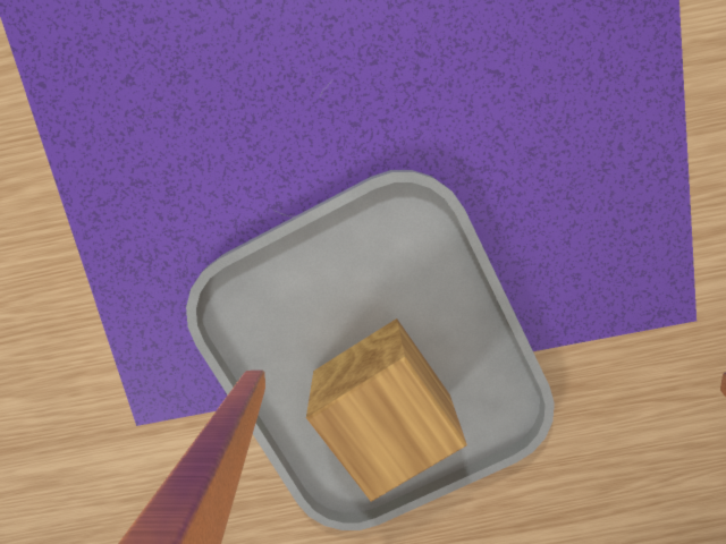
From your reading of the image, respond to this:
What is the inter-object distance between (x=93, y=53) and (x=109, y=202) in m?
0.064

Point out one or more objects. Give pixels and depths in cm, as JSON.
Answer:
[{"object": "tray", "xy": [351, 295], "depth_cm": 28.3}, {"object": "cube", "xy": [383, 411], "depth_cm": 24.5}]

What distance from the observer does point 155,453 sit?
30.7 cm

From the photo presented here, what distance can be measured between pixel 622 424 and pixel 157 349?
238 millimetres

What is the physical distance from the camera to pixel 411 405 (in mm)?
244

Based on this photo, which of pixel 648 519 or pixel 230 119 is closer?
pixel 230 119

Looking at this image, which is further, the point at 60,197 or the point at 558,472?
the point at 558,472

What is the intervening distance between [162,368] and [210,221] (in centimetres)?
7.9

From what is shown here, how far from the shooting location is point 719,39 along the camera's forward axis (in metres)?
0.258

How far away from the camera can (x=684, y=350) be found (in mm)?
296

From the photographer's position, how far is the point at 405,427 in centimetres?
24.7

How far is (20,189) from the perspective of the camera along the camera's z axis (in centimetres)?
27.1

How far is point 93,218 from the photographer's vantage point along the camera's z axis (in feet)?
0.901

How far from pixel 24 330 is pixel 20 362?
0.67 inches

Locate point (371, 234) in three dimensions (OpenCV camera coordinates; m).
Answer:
(0.004, -0.018, 0.275)

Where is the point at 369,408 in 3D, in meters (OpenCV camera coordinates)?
(0.003, 0.056, 0.244)

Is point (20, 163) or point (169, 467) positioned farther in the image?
point (169, 467)

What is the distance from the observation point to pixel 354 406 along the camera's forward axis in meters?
0.244
